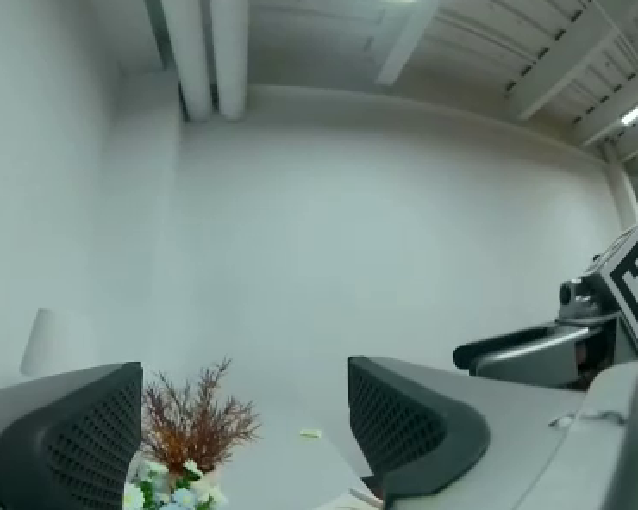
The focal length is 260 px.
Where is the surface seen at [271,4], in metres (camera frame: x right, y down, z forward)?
(-0.173, -1.538, 1.180)

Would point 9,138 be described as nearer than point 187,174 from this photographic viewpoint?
Yes

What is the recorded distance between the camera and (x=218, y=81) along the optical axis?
1172mm

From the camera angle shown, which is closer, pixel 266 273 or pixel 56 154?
pixel 56 154

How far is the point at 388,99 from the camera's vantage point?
5.713 feet

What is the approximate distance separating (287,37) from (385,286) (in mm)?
1741

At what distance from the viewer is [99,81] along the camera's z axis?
0.832 meters

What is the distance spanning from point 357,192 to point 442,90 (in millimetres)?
1265

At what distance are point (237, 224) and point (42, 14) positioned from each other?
4.404 ft

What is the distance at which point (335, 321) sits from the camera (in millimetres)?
1460

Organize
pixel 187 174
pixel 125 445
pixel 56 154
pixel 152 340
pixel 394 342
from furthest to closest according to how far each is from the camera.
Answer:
pixel 394 342
pixel 187 174
pixel 152 340
pixel 56 154
pixel 125 445

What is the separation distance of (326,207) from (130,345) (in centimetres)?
126.2

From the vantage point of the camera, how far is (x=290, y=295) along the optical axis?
4.609 feet

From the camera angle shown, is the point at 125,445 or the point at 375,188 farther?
the point at 375,188

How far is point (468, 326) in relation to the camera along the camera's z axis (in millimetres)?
1720

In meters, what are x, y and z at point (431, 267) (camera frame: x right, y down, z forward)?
(0.710, 0.087, 1.687)

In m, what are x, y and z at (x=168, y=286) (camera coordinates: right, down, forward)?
(-0.751, 0.182, 1.173)

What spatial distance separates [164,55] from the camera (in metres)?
1.141

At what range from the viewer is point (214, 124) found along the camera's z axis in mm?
1415

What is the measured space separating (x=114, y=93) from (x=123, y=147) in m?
0.388

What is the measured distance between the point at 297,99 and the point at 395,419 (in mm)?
1885

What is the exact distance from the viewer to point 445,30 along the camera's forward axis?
1523 mm

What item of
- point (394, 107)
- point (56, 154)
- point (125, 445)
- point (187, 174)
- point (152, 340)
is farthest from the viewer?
point (394, 107)
